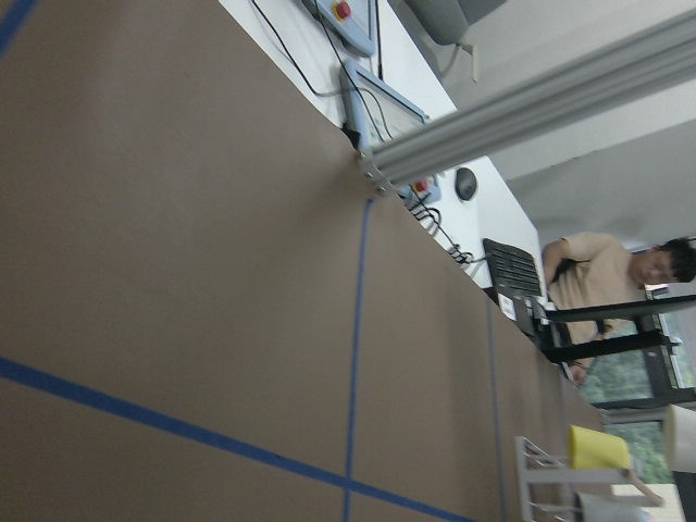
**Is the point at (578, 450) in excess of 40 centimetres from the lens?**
Yes

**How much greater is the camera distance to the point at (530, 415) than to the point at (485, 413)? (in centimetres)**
17.2

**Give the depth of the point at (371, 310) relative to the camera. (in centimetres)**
60.7

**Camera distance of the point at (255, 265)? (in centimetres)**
46.3

